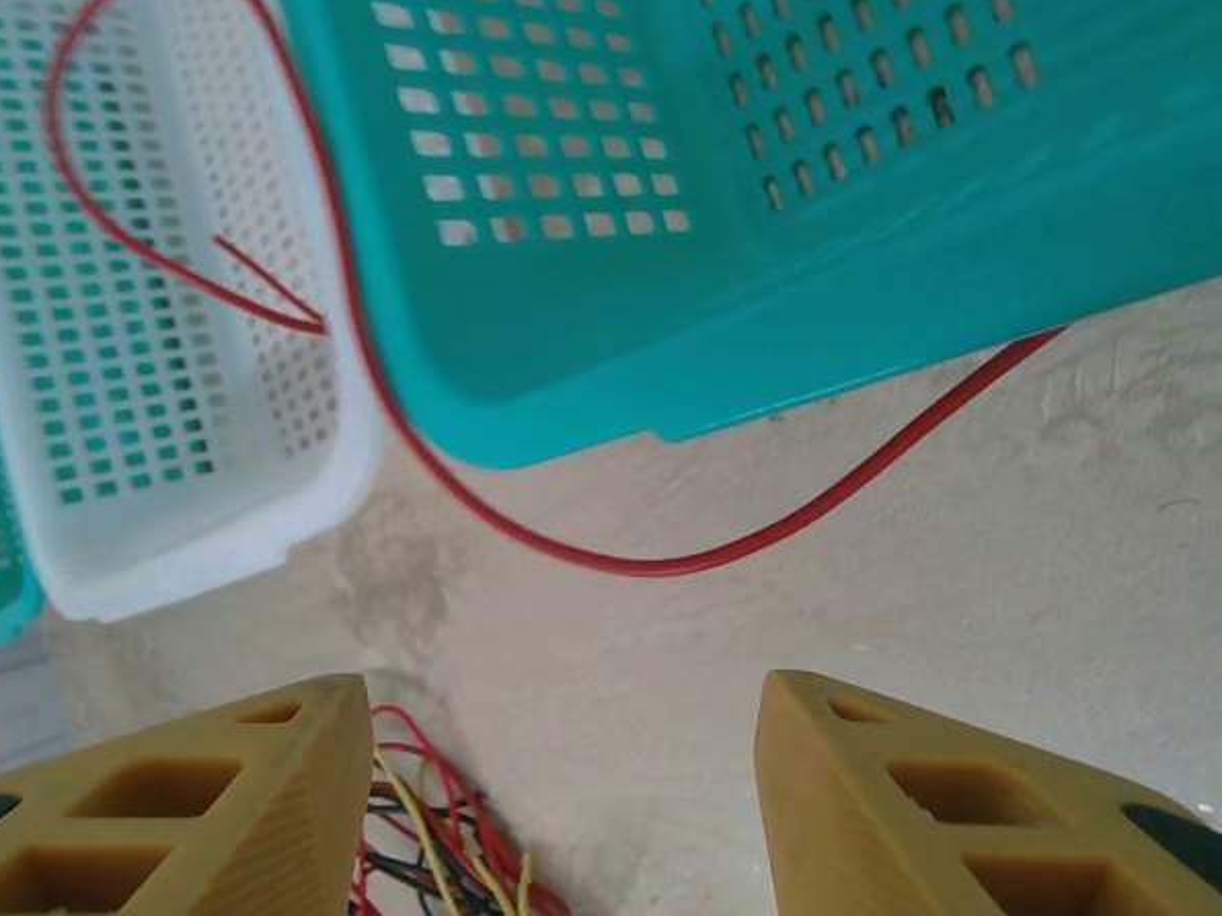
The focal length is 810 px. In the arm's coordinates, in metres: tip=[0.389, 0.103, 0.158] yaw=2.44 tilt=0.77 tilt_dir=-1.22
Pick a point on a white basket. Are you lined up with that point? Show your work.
White basket: at (196, 547)
Spot straight below the gripper: (939, 503)
Offset right in the picture ≈ -0.178 m
Offset up in the picture ≈ -0.021 m
Picture right, in the arm's axes = (cos(yaw), sin(yaw)) = (cos(2.44), sin(2.44)) = (-0.764, 0.645)
Picture up, in the arm's axes = (-sin(yaw), cos(yaw)) = (-0.645, -0.764)
Move = offset right × picture right + offset up × picture up = -0.178 × (-0.764, 0.645) + (-0.021) × (-0.645, -0.764) = (0.150, -0.099) m
New position = tip + move = (0.389, 0.103) + (0.150, -0.099) = (0.539, 0.004) m
Length of the move = √(0.150² + (-0.099)²) = 0.180 m
Lined up (within 0.02 m)? 0.180 ≥ 0.02, so no
